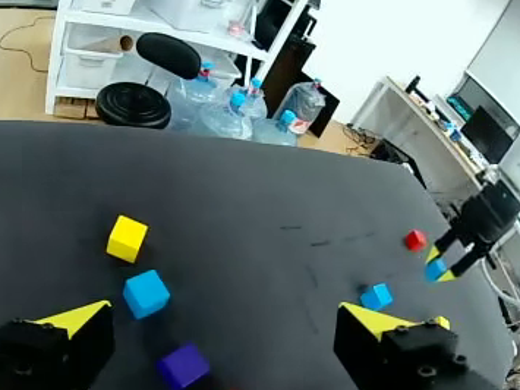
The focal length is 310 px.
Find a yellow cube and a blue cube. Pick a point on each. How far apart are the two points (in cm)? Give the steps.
Yellow cube: pixel (126, 238), depth ~ 27.6 cm
Blue cube: pixel (145, 293), depth ~ 24.7 cm
Difference in the image plane ~ 5.0 cm
Depth difference = 27.6 - 24.7 = 2.9 cm
Total distance = sqrt(difference in the image plane**2 + depth difference**2) = sqrt(5.0**2 + 2.9**2) = 5.8 cm
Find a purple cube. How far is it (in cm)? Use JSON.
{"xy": [182, 367], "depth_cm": 21.7}
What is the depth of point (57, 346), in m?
0.06
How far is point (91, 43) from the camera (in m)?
1.27
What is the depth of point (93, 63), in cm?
125.6
